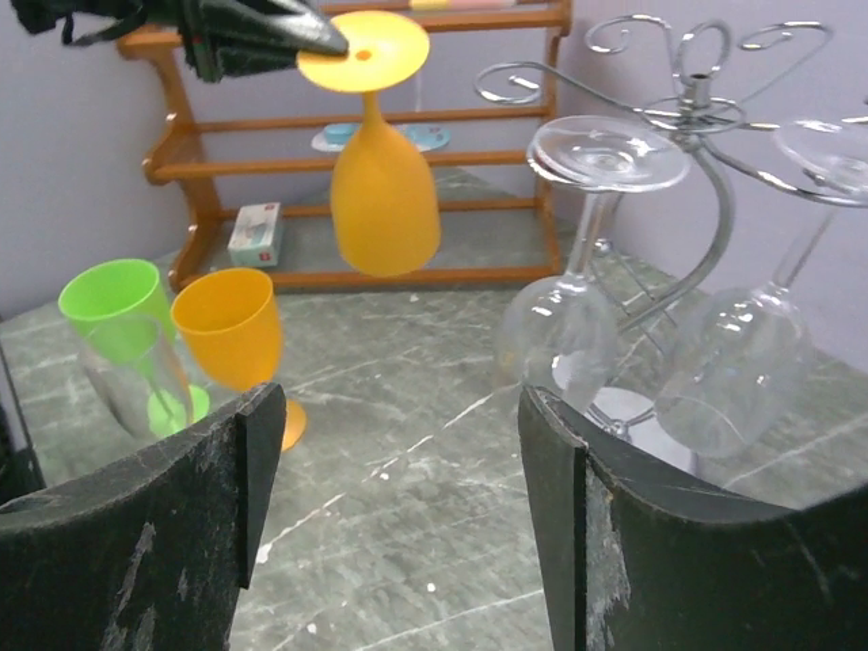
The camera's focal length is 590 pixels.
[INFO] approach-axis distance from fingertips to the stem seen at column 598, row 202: 139 millimetres
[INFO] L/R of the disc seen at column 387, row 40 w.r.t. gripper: left
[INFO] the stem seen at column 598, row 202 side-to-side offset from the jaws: 87 millimetres to the right
